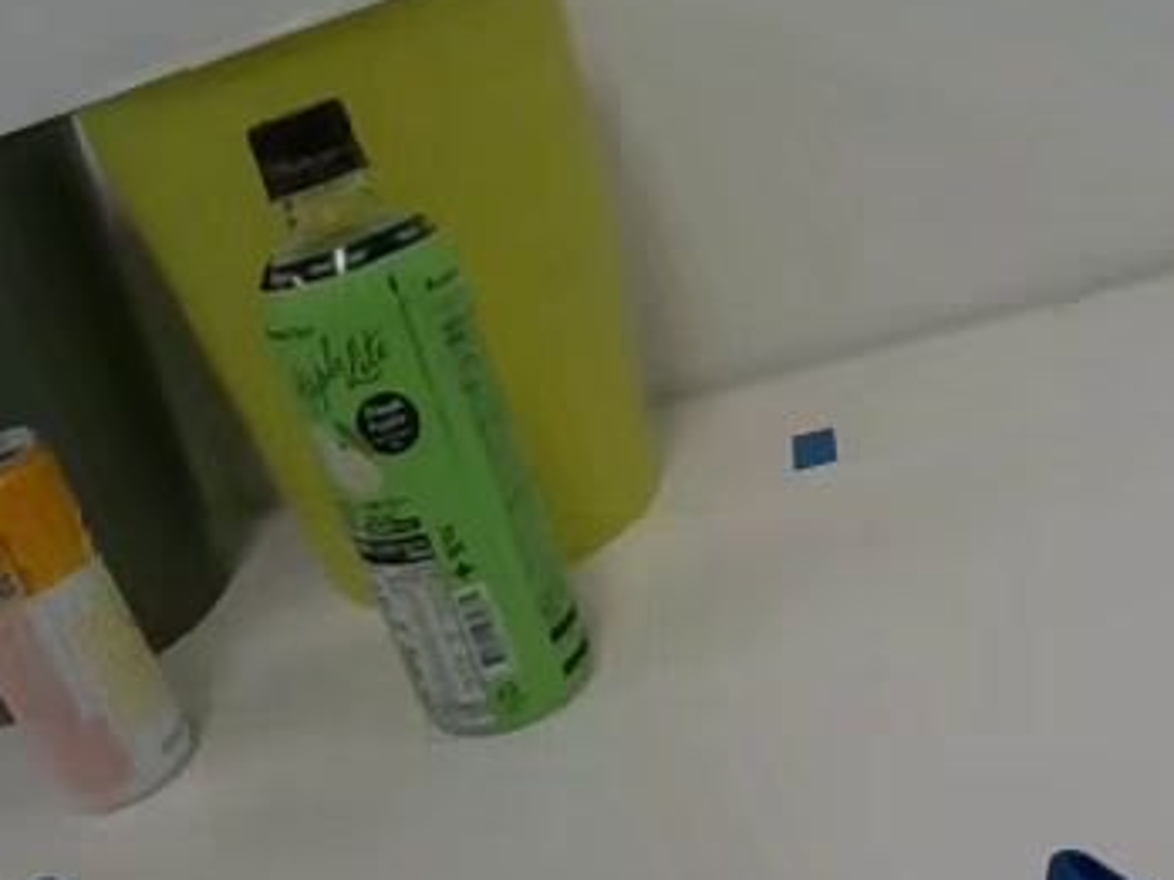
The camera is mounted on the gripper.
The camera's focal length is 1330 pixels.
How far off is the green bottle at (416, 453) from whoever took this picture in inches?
Around 15.9 inches
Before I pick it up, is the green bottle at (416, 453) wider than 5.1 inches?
No
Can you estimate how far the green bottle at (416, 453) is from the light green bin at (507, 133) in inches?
Around 5.7 inches
